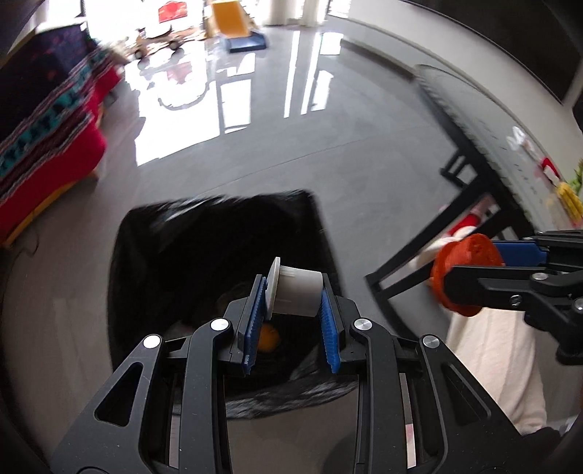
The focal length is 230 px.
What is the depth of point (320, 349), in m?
0.338
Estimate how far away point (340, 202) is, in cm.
65.1
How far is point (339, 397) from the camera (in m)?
0.226
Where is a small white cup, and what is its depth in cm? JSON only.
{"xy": [294, 290], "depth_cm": 10.3}
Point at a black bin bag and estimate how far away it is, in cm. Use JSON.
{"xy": [187, 257], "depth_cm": 35.9}
